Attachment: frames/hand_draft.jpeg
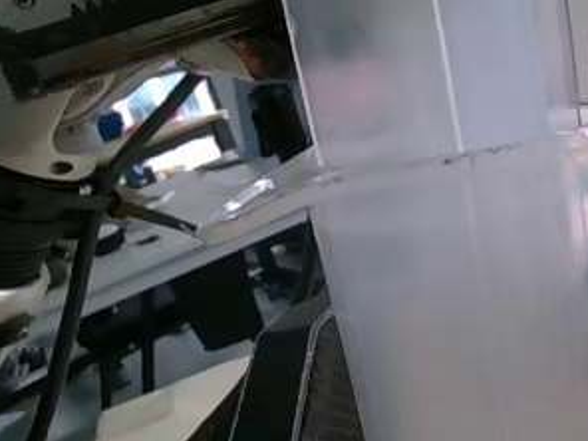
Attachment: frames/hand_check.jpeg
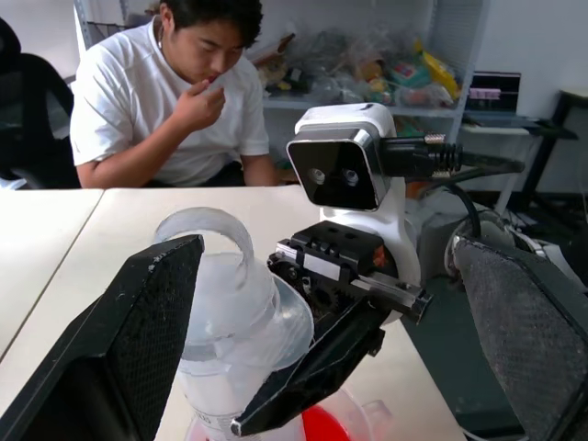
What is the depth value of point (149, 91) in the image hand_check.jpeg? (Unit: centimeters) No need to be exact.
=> About 83 cm
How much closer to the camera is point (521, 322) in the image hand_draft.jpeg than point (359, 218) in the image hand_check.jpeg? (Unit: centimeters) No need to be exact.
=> 12 cm
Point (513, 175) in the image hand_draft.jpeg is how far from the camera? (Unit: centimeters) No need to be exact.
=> About 7 cm
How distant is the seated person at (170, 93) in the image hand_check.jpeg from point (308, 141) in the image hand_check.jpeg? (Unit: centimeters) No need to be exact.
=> About 78 cm
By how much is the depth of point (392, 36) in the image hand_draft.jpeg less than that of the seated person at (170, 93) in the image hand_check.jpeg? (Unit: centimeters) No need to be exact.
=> 76 cm
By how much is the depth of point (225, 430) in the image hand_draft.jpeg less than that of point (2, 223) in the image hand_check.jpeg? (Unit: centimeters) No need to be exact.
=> 42 cm
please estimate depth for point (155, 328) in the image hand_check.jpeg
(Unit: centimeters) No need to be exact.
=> About 7 cm
